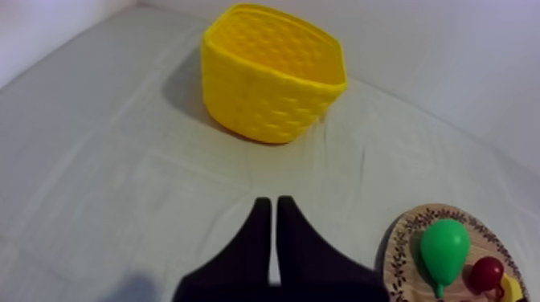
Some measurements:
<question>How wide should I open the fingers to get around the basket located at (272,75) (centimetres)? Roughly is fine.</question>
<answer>18 centimetres, roughly.</answer>
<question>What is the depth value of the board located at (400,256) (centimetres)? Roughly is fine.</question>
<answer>35 centimetres or so.</answer>
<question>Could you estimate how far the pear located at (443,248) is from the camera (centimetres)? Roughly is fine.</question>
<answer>It's roughly 32 centimetres from the lens.</answer>
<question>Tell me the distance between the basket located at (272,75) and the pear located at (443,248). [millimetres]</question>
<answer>Around 291 millimetres.</answer>
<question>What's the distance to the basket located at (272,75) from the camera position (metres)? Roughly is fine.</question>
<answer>Roughly 0.34 metres from the viewpoint.</answer>
